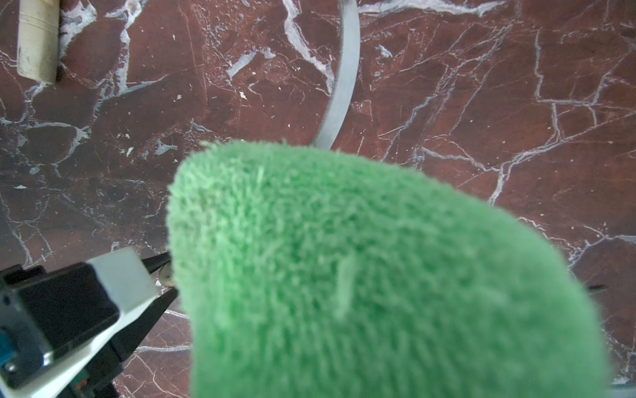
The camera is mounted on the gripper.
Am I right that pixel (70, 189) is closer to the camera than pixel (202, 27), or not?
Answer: No
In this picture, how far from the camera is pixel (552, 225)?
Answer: Its depth is about 21 cm.
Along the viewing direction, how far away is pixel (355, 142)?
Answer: It's roughly 22 cm from the lens.
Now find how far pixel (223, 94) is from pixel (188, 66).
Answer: approx 4 cm
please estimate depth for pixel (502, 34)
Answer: Estimated at 19 cm.
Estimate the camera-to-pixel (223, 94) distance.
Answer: 22 cm from the camera.
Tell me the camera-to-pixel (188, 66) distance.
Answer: Depth: 22 cm.
